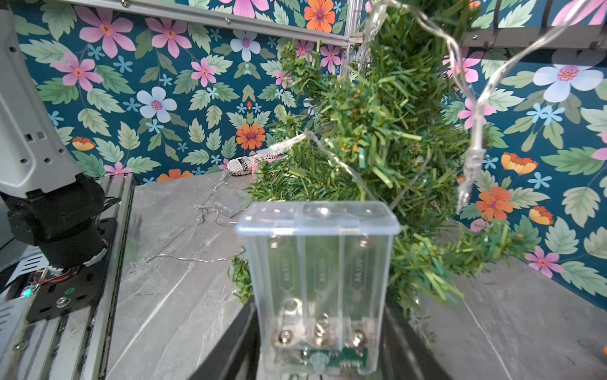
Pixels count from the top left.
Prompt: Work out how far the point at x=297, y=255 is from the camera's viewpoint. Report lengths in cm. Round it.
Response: Looks like 7 centimetres.

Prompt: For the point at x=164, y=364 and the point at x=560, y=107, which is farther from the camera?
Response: The point at x=560, y=107 is further.

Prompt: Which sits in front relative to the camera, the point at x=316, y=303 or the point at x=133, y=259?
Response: The point at x=316, y=303, it seems.

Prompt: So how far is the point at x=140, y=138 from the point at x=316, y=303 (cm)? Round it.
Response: Estimated: 74 centimetres.

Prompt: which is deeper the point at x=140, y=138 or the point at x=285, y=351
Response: It would be the point at x=140, y=138.

